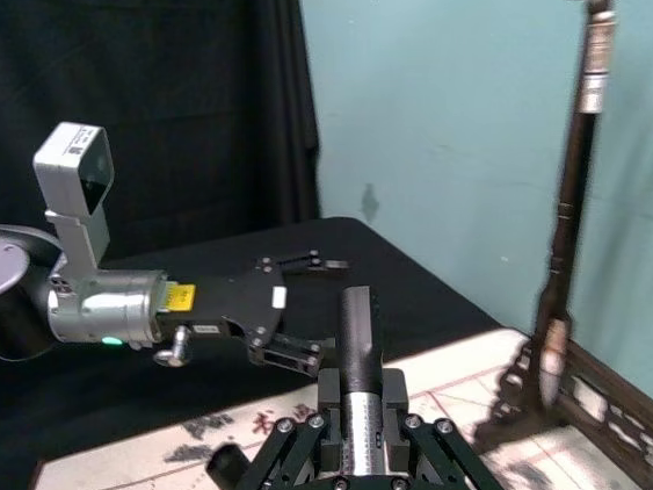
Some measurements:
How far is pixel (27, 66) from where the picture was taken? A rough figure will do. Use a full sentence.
Pixel (27, 66) is at a depth of 81 cm.
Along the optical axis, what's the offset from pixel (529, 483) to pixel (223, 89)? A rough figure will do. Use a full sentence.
With pixel (529, 483) set to zero depth, pixel (223, 89) sits at 65 cm.
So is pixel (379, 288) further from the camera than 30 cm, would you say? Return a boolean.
true
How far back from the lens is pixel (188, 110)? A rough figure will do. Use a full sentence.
Relative to the camera, pixel (188, 110) sits at a depth of 97 cm.
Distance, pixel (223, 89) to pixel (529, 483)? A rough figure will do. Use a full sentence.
Going straight from pixel (223, 89) to pixel (529, 483) covers 91 cm.
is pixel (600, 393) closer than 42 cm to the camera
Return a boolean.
true
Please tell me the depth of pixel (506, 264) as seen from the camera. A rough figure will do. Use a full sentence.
From the lens, pixel (506, 264) is about 51 cm away.
